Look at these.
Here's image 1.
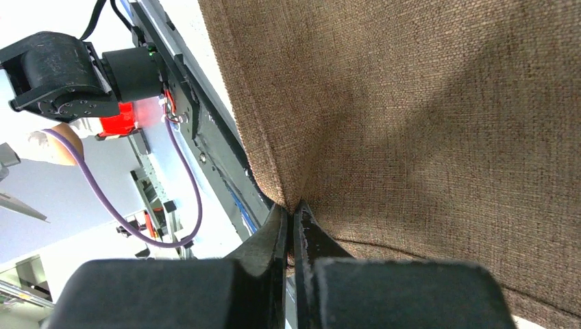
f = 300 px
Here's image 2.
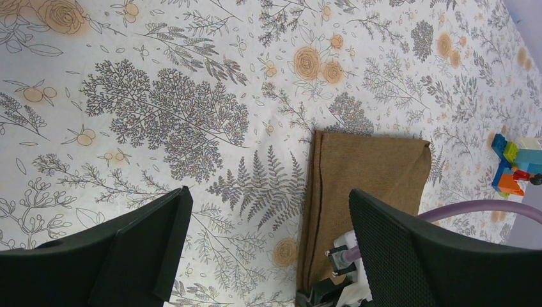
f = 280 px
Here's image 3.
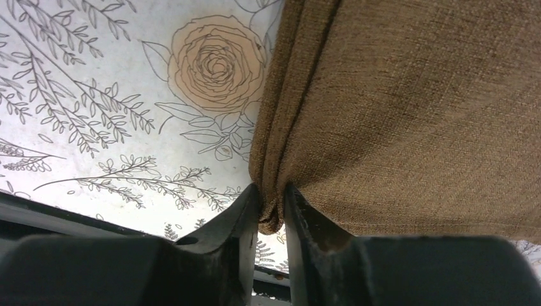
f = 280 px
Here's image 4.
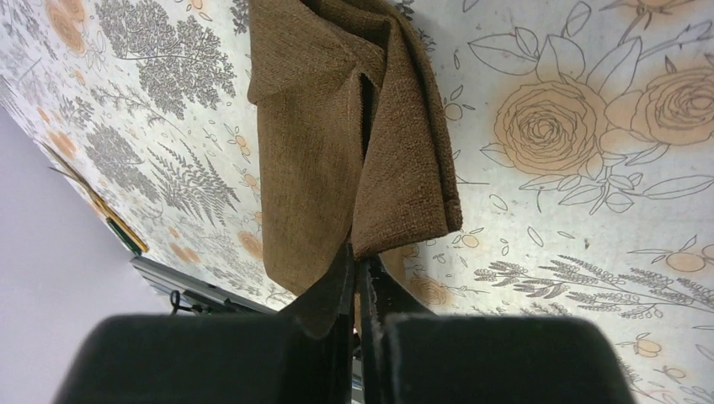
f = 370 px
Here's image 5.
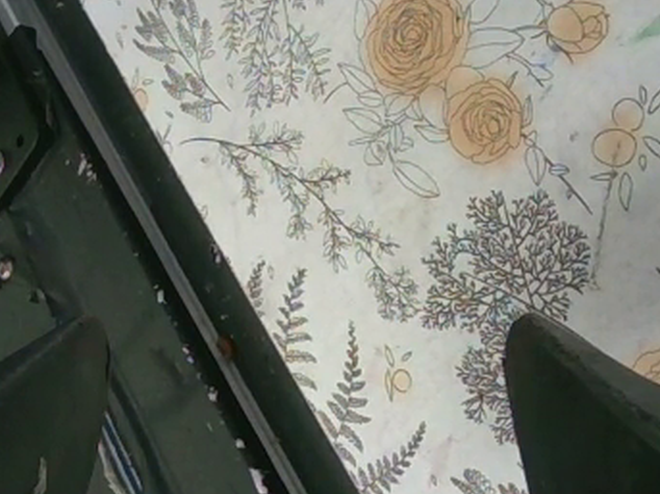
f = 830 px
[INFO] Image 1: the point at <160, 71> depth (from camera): 14 inches
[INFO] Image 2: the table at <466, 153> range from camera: 21 inches
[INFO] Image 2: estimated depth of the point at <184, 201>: 5 inches
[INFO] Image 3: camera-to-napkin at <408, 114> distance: 5 inches
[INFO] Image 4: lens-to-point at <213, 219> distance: 15 inches
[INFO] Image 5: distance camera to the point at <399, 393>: 11 inches
